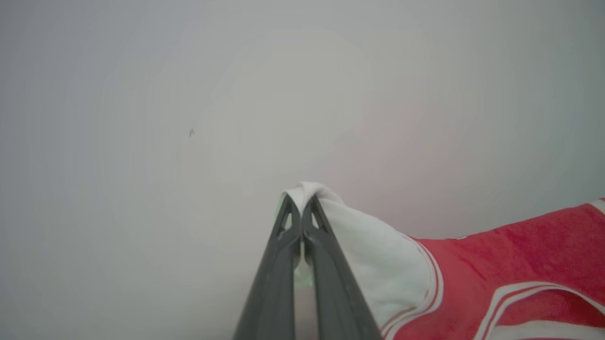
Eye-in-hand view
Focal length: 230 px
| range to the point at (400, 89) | 14.1 in |
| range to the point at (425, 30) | 13.5 in |
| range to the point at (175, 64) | 11.6 in |
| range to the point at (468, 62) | 13.9 in |
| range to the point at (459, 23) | 13.5 in |
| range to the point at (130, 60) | 11.1 in |
